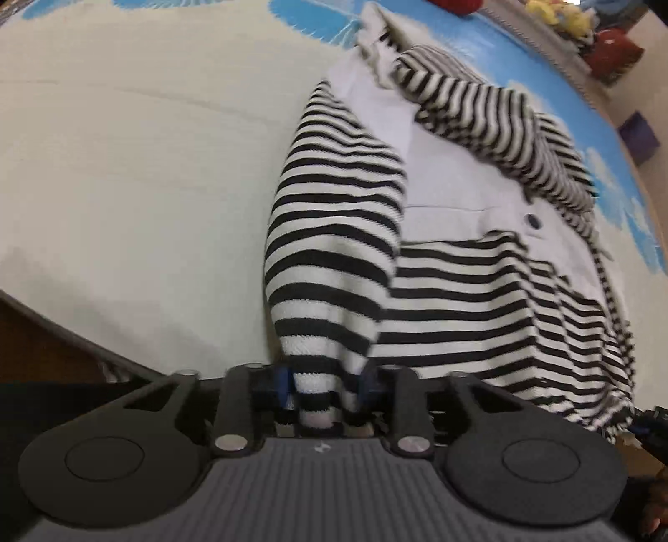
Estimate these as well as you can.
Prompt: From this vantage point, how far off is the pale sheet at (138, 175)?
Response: 18.2 cm.

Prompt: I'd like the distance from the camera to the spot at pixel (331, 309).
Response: 14.2 cm.

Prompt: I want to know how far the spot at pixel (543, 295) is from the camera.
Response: 23.8 cm.

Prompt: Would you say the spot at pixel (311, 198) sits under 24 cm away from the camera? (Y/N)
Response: Y.

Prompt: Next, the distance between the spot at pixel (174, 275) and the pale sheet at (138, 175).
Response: 8.3 cm.

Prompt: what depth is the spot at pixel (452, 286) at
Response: 21.2 cm.

